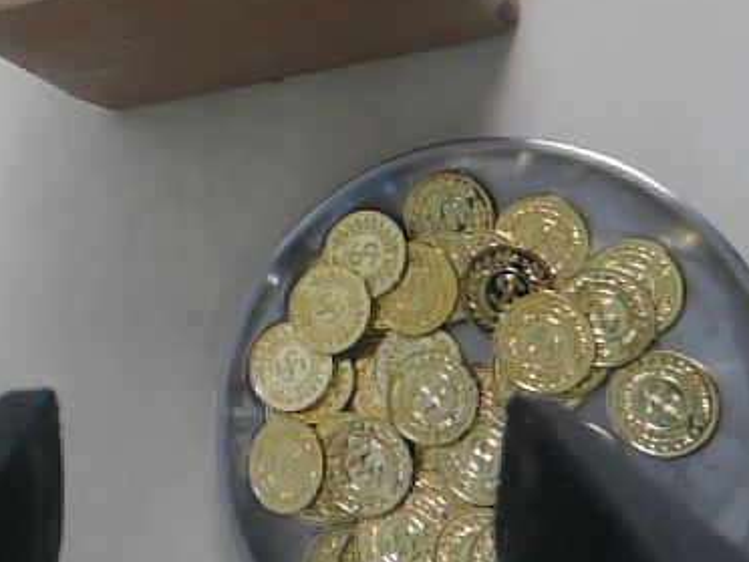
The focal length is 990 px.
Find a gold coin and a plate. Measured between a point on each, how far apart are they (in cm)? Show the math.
Gold coin: pixel (667, 405), depth ≈ 32.4 cm
Plate: pixel (747, 482), depth ≈ 31.0 cm
Offset across the image ≈ 2.8 cm
Depth offset = 32.4 − 31.0 = 1.4 cm
Total distance = √(offset across the image² + depth offset²) = √(2.8² + 1.4²) = 3.1 cm
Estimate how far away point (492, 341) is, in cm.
35.8
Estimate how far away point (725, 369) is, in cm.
32.0
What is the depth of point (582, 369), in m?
0.337
